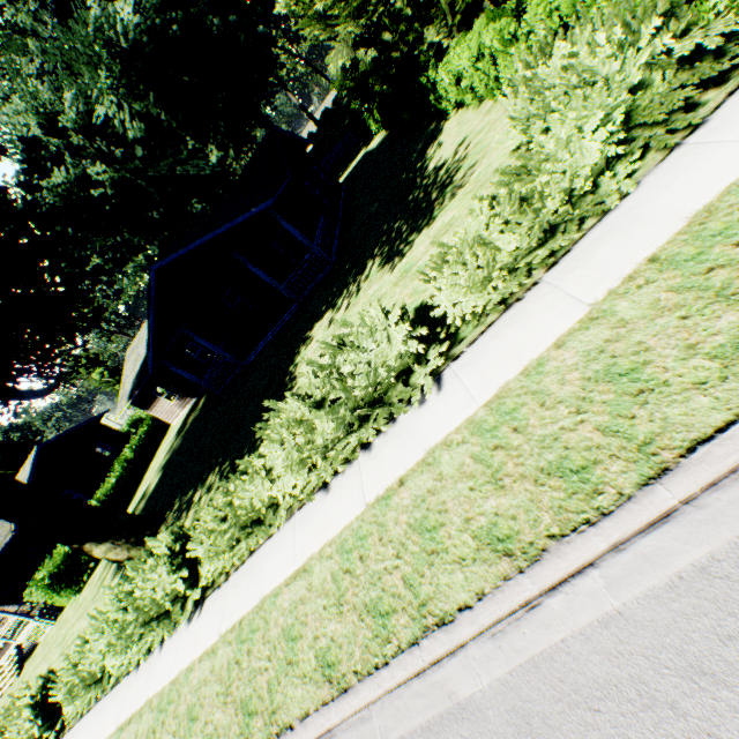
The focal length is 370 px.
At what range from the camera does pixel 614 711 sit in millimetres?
2492

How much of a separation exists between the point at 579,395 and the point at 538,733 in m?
2.81

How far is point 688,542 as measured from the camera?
2.67 meters

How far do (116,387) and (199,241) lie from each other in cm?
5976

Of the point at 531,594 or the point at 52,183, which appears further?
the point at 52,183

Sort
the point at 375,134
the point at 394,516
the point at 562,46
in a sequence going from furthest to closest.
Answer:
the point at 375,134, the point at 562,46, the point at 394,516

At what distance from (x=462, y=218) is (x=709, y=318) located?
6290 mm

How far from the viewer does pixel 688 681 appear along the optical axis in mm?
2318

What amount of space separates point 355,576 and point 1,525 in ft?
102

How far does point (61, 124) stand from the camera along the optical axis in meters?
23.7

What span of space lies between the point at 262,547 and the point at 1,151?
975 cm

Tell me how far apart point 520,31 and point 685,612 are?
10373mm

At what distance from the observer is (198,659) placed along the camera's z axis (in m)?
6.77

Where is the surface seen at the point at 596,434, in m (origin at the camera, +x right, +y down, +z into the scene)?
(2.13, 0.61, 3.47)

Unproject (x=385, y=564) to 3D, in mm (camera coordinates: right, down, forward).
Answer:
(194, 2417, 4590)

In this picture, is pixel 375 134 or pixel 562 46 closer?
pixel 562 46

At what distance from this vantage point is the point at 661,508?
285 cm

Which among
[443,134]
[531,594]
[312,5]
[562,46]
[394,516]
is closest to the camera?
[531,594]

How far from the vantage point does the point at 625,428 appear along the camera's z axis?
10.8ft

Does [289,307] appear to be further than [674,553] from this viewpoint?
Yes

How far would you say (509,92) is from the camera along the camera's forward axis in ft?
23.8

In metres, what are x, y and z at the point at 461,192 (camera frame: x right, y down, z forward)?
(2.40, -4.63, 9.65)

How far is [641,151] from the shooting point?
5.26 metres
